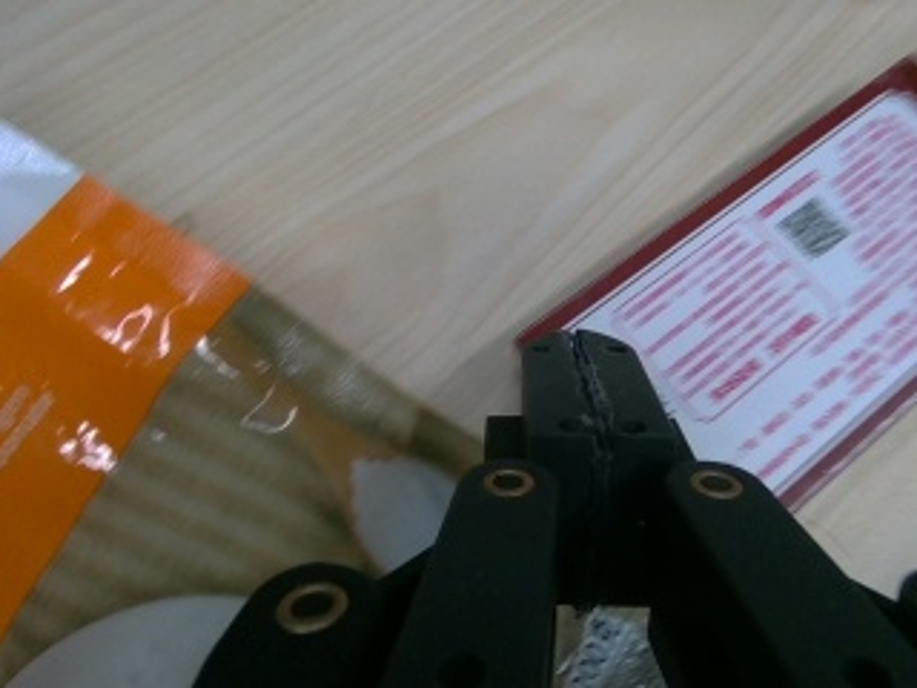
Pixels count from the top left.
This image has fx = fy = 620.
After a quarter turn to the left, which edge would the red packet at x=812, y=296 be closer to, the bottom or top?
Top.
Does the red packet at x=812, y=296 fall inside the left half of the frame?
No.
